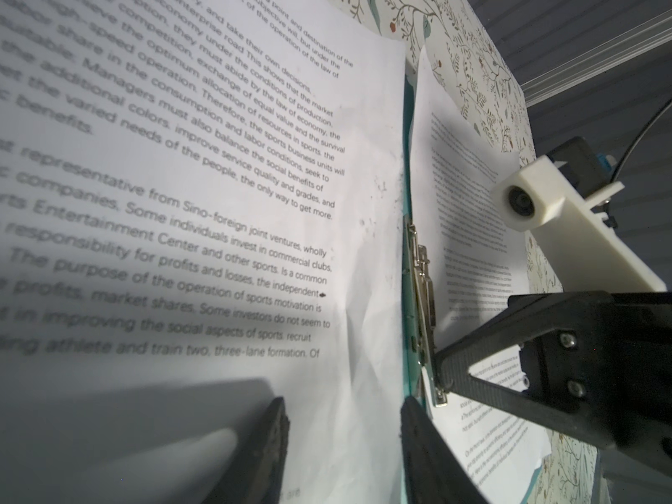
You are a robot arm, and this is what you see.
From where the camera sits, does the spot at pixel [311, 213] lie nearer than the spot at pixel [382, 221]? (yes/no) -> yes
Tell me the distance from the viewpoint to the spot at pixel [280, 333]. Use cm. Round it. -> I'd say 10 centimetres.
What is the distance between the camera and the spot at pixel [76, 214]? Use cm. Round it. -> 7 centimetres from the camera.
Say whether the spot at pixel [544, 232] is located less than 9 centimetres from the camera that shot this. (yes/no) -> no
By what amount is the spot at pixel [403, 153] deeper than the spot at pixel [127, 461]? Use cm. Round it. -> Roughly 11 centimetres farther from the camera.
